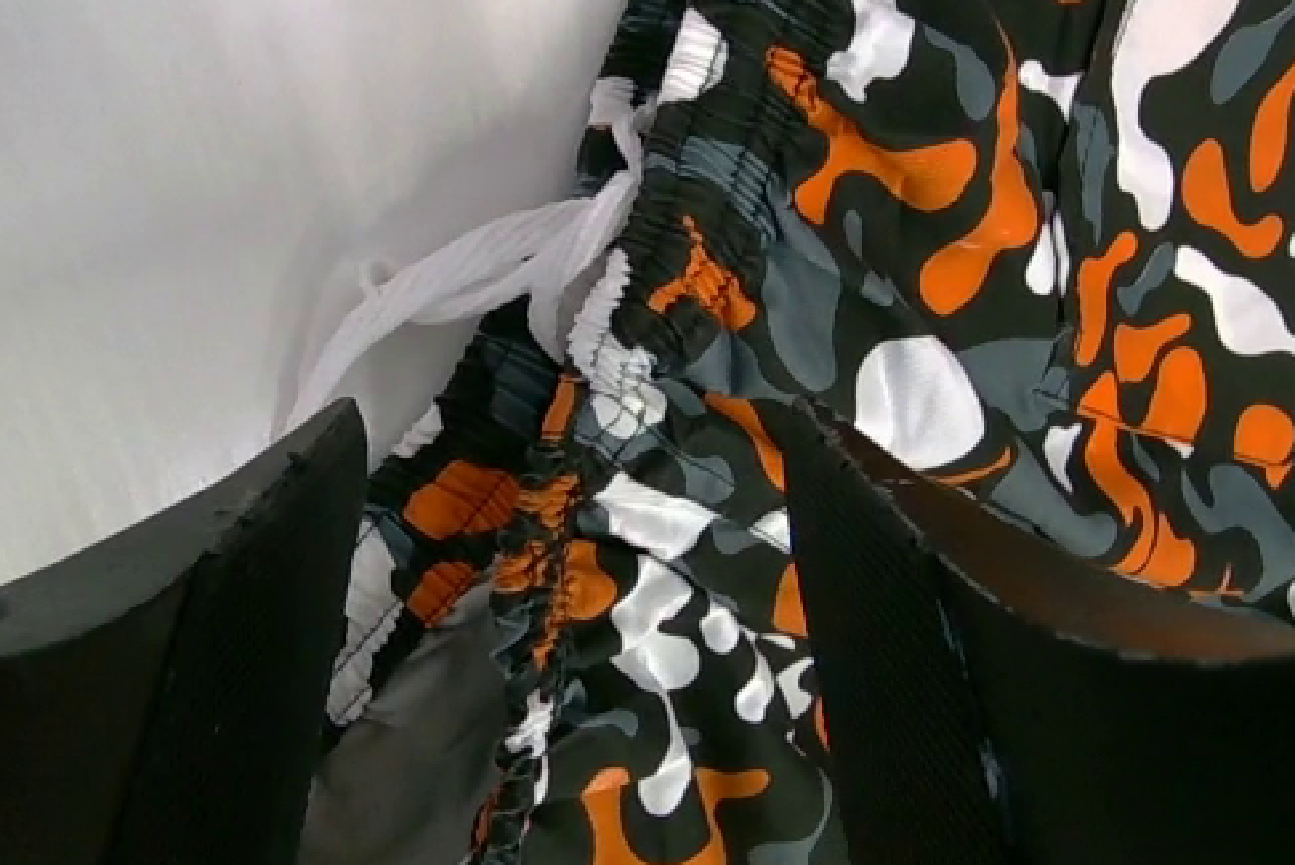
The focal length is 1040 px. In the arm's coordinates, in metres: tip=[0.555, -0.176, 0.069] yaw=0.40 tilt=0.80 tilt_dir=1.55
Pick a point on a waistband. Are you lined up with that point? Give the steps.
Waistband: at (684, 262)
Going straight down, the gripper lands at: (470, 350)
Error right in the picture ≈ 0.028 m
Error up in the picture ≈ 0.018 m
Picture right, in the arm's axes = (cos(yaw), sin(yaw)) = (cos(0.40), sin(0.40)) = (0.921, 0.389)
Picture up, in the arm's axes = (-sin(yaw), cos(yaw)) = (-0.389, 0.921)
Move = error right * picture right + error up * picture up = 0.028 * (0.921, 0.389) + 0.018 * (-0.389, 0.921) = (0.019, 0.027) m
Target = tip + move = (0.555, -0.176) + (0.019, 0.027) = (0.574, -0.149) m
Distance to move = sqrt(0.019^2 + 0.027^2) = 0.033 m
Lined up (within 0.02 m)? 0.033 >= 0.02, so no
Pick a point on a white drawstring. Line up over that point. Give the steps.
White drawstring: at (445, 278)
Going straight down, the gripper lands at: (470, 350)
Error right in the picture ≈ -0.008 m
Error up in the picture ≈ 0.015 m
Picture right, in the arm's axes = (cos(yaw), sin(yaw)) = (cos(0.40), sin(0.40)) = (0.921, 0.389)
Picture up, in the arm's axes = (-sin(yaw), cos(yaw)) = (-0.389, 0.921)
Move = error right * picture right + error up * picture up = -0.008 * (0.921, 0.389) + 0.015 * (-0.389, 0.921) = (-0.013, 0.011) m
Target = tip + move = (0.555, -0.176) + (-0.013, 0.011) = (0.542, -0.165) m
Distance to move = sqrt((-0.013)^2 + 0.011^2) = 0.017 m
Lined up already (within 0.02 m)? 0.017 < 0.02, so yes
